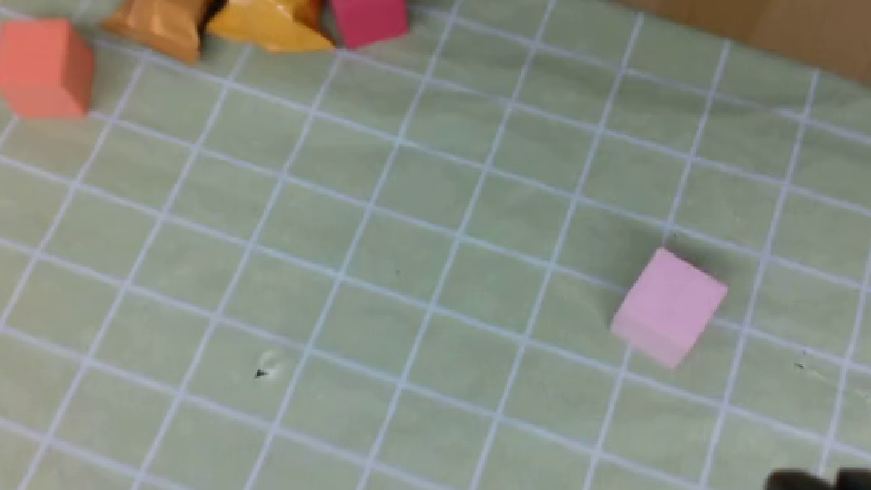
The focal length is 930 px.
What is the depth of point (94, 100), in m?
0.475
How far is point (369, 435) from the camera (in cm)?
42.0
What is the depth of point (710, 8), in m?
0.466
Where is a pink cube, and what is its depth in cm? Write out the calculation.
Pixel: (670, 304)
Edge pixels: (642, 350), (693, 267)
Size in the image = sqrt((693 - 642)^2 + (350 - 267)^2) = 97 px
True size ≈ 4.5 cm
Distance from the camera = focal length * true size / size in the image = 930 * 4.5 / 97 = 43.1 cm
